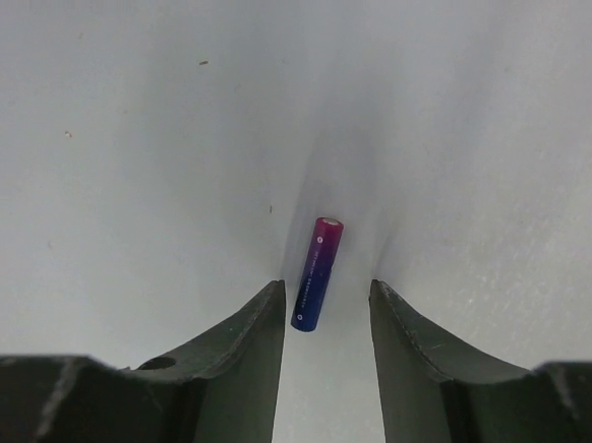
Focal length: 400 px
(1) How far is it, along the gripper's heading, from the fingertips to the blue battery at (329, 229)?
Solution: About 0.013 m.
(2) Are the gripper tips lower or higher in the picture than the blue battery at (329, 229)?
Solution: Lower.
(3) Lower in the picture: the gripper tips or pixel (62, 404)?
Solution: Pixel (62, 404).
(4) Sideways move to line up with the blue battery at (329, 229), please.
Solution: Right by 0.001 m.
